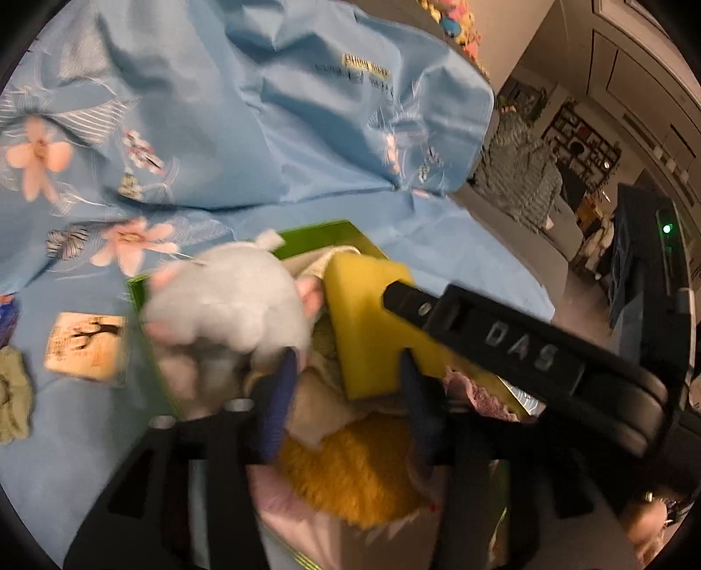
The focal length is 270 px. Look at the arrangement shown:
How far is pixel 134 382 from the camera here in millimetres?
143

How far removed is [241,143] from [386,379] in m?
0.28

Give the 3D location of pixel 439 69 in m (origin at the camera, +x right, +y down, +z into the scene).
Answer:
(0.161, -0.393, 0.348)

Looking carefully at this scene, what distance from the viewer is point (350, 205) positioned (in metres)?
0.42

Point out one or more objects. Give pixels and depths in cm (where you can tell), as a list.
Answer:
- cloth (262, 131): 30.0 cm
- sponge (372, 325): 15.4 cm
- small printed card (85, 347)
- white plush toy (228, 308): 12.0 cm

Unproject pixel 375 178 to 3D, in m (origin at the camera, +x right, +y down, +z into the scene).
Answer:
(0.047, -0.208, 0.483)

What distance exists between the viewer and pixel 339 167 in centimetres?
42.0

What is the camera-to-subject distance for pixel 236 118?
0.762ft

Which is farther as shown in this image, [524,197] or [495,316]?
[524,197]

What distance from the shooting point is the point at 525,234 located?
852mm

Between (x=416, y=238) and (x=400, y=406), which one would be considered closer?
(x=400, y=406)

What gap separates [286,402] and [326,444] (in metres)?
0.06

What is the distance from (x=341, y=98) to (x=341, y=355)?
1.106ft

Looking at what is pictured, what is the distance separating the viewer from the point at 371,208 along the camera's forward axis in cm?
44.0

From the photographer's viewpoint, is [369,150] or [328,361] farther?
[369,150]

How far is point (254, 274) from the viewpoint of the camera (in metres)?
0.13

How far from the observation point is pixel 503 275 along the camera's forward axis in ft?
1.54

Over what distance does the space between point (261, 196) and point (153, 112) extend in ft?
0.60
